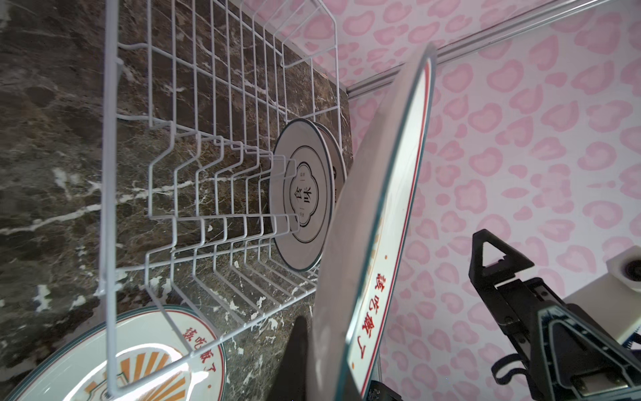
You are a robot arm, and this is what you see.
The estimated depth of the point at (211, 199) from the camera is 12.6 inches.
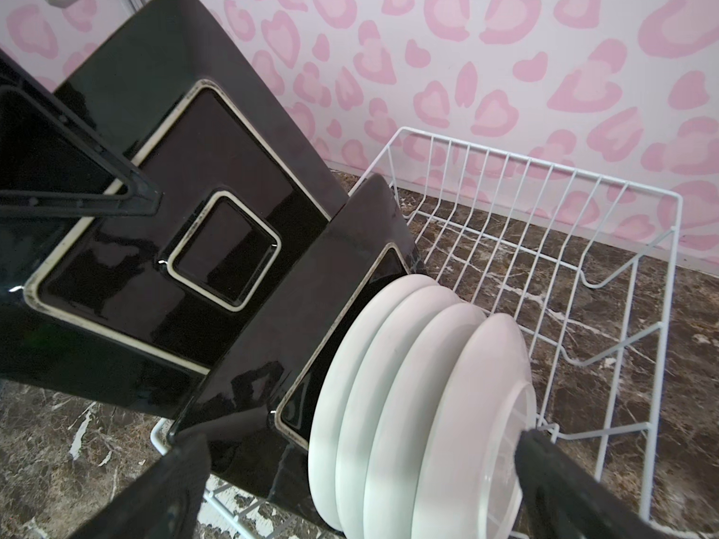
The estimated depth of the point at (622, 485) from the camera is 11.7 inches.
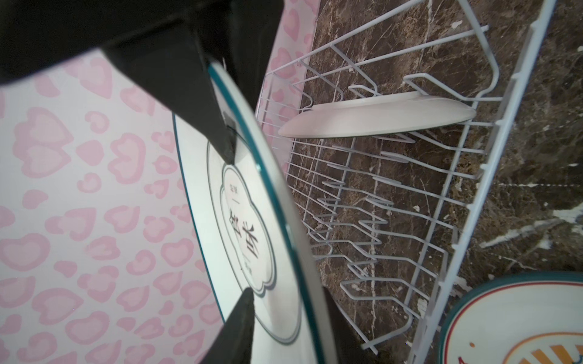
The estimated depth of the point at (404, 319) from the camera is 10.1 inches.
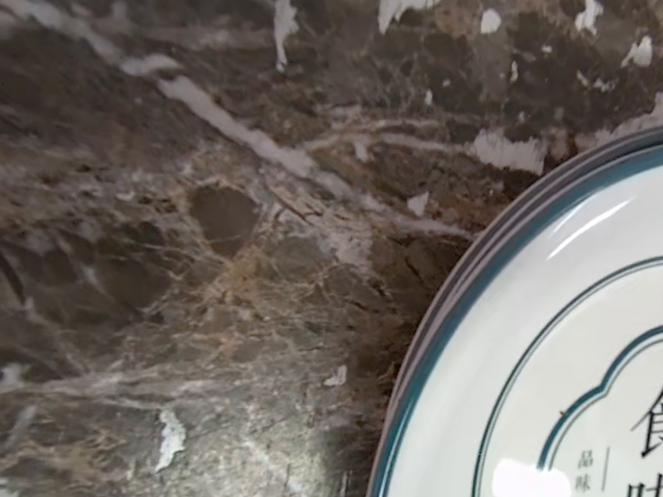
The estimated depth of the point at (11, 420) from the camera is 6.7 inches.
